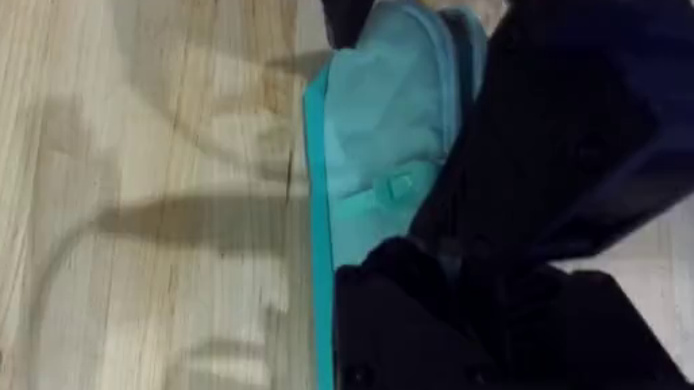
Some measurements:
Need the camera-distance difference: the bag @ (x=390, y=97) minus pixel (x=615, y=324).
roughly 8.3 centimeters

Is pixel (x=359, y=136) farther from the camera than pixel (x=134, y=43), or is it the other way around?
pixel (x=134, y=43)

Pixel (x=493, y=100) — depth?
roughly 13.0 centimeters

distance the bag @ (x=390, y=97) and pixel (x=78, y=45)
roughly 18.4 centimeters

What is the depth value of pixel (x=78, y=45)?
roughly 27.4 centimeters

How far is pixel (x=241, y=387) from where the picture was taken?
roughly 25.7 centimeters

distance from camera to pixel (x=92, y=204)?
roughly 26.2 centimeters

